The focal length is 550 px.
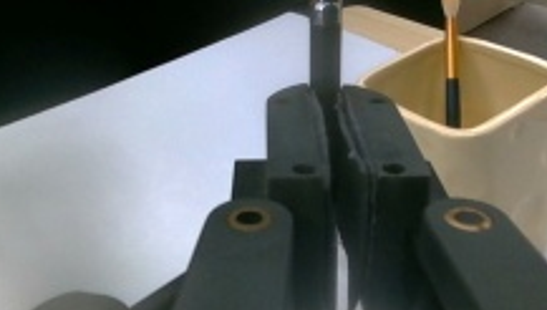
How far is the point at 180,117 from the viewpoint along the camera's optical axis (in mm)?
512

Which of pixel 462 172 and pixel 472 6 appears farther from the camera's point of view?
pixel 472 6

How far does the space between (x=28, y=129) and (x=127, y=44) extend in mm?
835

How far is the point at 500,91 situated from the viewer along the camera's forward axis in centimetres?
29.4

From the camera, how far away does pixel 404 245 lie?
7.6cm

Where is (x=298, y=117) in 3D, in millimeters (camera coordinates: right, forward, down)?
(4, 86, -6)

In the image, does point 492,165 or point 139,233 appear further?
point 139,233

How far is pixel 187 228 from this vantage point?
384 millimetres

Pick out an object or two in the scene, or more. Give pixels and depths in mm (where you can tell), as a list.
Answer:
- cup [485,137]: 233 mm
- black handle [323,56]

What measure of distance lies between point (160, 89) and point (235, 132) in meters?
0.13

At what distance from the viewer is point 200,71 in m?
0.58

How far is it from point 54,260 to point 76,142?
0.504 ft

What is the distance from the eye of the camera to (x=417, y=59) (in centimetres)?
30.0

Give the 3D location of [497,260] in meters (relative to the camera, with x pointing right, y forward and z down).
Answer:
(0.025, 0.062, 0.012)

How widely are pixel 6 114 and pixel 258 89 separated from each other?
3.064ft

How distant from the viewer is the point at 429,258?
6.8cm

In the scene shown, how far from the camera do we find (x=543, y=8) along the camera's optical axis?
6.686 feet

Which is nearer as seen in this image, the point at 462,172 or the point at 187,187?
the point at 462,172
